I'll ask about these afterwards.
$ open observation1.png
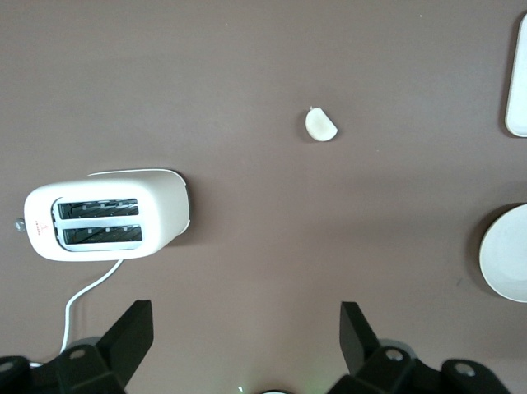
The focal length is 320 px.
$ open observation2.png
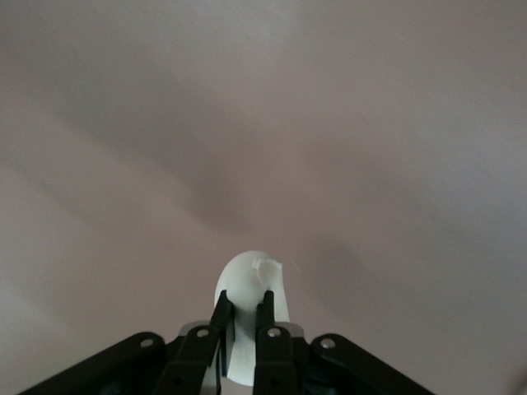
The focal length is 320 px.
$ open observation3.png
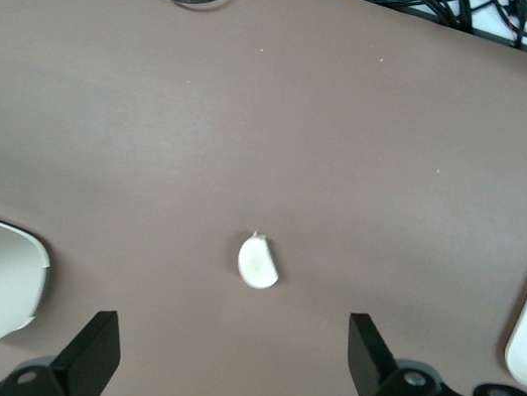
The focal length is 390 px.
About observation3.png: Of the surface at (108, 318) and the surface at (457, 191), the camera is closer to the surface at (108, 318).
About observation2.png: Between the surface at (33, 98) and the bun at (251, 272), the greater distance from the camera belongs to the surface at (33, 98).
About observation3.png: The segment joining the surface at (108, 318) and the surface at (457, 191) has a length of 48.2 centimetres.
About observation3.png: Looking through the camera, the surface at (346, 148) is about 50.9 centimetres away.
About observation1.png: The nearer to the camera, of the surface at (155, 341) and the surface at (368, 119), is the surface at (368, 119).
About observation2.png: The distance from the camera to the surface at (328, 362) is 10.3 centimetres.
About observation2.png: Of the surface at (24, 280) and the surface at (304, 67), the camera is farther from the surface at (24, 280).
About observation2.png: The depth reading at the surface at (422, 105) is 22.3 centimetres.
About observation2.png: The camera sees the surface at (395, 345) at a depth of 29.5 centimetres.
